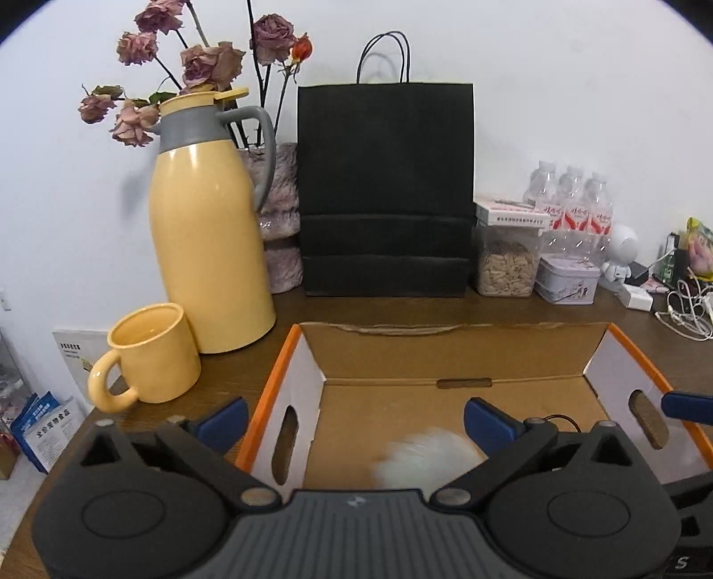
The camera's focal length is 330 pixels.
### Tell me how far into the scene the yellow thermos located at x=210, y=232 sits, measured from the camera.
about 12.7 inches

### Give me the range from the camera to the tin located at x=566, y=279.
about 17.5 inches

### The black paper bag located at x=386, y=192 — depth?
about 17.3 inches

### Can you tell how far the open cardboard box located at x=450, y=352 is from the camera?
about 11.9 inches

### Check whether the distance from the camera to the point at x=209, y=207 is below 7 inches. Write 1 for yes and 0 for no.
0

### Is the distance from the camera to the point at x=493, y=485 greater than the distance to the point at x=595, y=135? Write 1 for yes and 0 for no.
0

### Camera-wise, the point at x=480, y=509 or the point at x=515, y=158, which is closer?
the point at x=480, y=509

